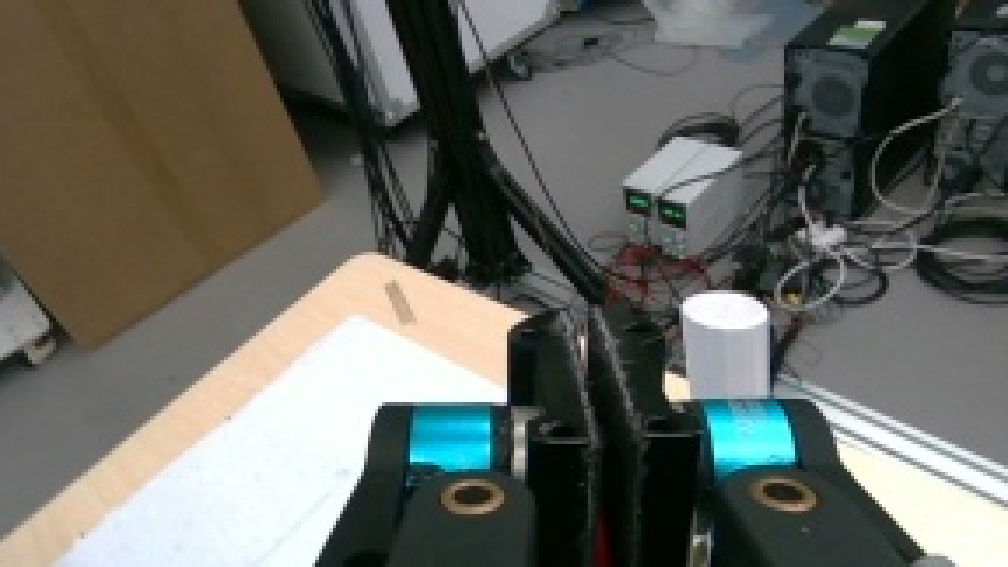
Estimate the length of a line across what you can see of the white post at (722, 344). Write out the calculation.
Physical span ~ 2.0 cm
Edge pixels: (684, 344), (771, 344)
Span in pixels = 771 - 684 = 87 px
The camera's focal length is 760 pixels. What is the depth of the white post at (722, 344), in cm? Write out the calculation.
Depth = focal length * physical span / span in pixels = 760 * 2.0 / 87 = 17.5 cm
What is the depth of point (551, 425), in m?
0.08
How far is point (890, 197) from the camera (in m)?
1.54
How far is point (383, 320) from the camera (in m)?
0.66
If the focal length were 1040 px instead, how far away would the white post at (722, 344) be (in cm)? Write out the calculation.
Depth = focal length * physical span / span in pixels = 1040 * 2.0 / 87 = 23.9 cm
